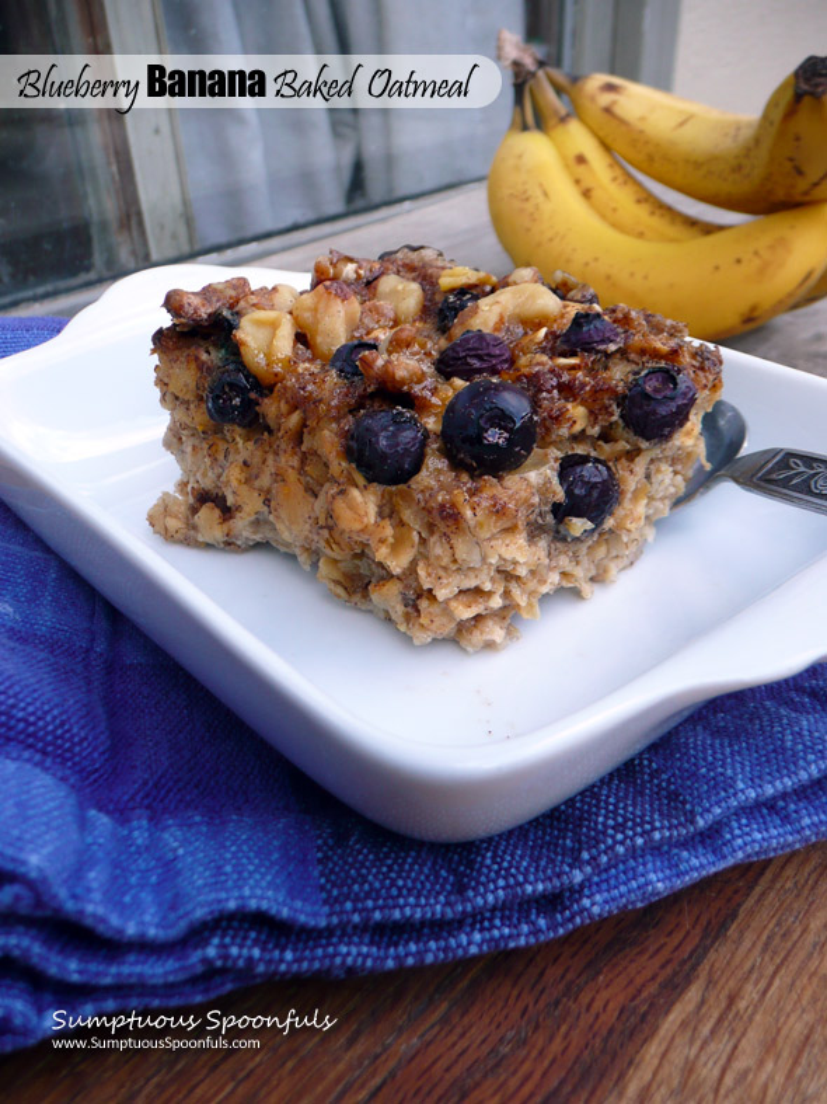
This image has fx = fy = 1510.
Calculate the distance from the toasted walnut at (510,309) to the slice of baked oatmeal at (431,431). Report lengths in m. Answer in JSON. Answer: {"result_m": 0.034}
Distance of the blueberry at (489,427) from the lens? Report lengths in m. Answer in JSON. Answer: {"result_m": 0.234}
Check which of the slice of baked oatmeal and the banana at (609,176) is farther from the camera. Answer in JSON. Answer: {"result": "banana"}
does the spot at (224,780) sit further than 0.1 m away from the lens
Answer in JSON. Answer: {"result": true}
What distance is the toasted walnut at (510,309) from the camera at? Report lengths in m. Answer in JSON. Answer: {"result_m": 0.262}
